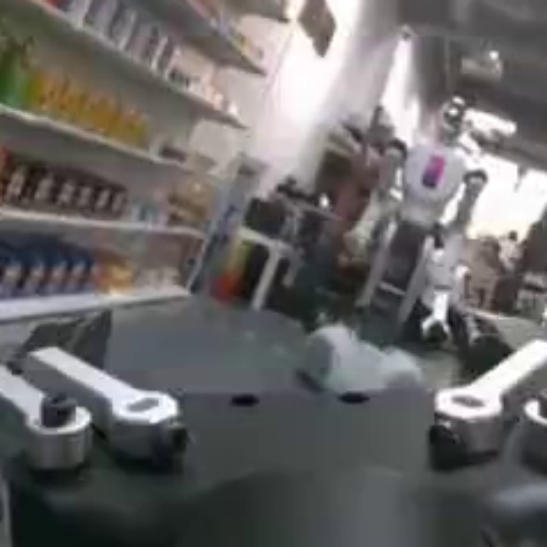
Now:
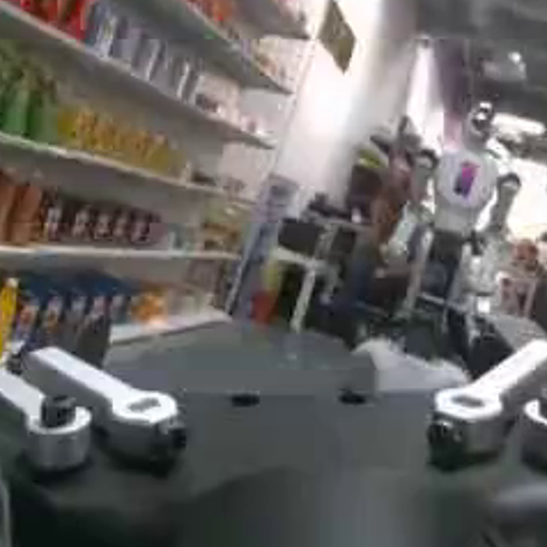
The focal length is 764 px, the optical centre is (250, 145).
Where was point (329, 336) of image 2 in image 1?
[288, 319]
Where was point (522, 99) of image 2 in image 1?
[496, 98]
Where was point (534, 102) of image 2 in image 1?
[508, 101]
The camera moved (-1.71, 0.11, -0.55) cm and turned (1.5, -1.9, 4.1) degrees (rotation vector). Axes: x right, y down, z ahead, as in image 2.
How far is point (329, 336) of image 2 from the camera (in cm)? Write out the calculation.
In image 1: (288, 319)
Lens distortion: small
Corrected for the turn = (288, 319) rotated by (-1.5, 1.9, -4.1) degrees = (327, 337)
Shift in x = 327 − 329 = -2 px, too small to triangulate
Depth ≈ 567.1 cm
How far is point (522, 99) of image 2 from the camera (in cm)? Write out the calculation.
In image 1: (496, 98)
Lens distortion: small
Corrected for the turn = (496, 98) rotated by (-1.5, 1.9, -4.1) degrees = (521, 99)
Shift in x = 521 − 522 = -1 px, too small to triangulate
Depth ≈ 665.2 cm
